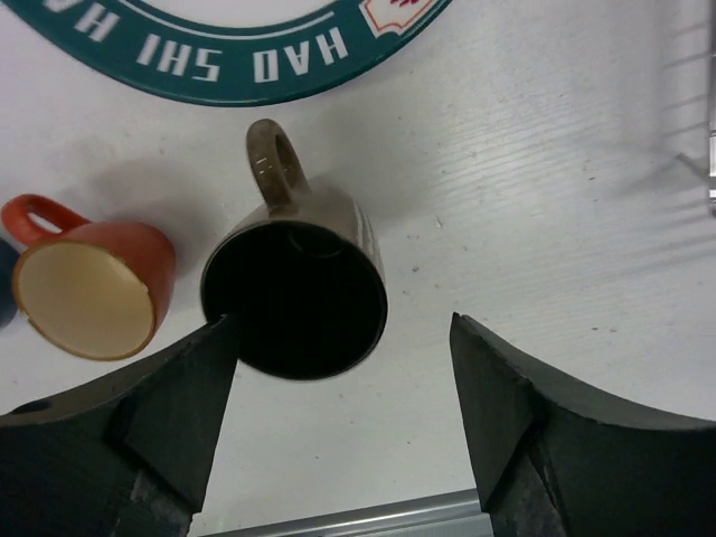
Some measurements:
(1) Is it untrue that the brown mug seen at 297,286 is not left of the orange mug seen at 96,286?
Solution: No.
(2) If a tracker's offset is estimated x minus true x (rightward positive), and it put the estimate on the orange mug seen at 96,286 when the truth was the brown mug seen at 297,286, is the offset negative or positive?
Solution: Negative.
